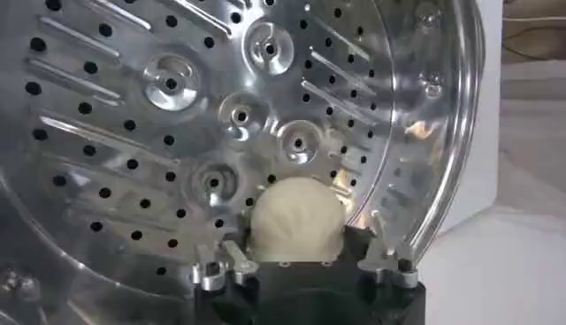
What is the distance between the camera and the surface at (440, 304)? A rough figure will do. 44cm
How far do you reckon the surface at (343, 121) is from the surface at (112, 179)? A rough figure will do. 18cm
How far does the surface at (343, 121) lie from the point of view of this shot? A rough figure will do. 25cm
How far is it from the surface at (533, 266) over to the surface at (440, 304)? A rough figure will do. 18cm
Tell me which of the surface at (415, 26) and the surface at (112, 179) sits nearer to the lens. The surface at (112, 179)
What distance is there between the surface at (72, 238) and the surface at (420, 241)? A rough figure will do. 24cm
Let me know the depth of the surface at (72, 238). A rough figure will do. 18cm
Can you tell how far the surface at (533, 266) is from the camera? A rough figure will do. 47cm
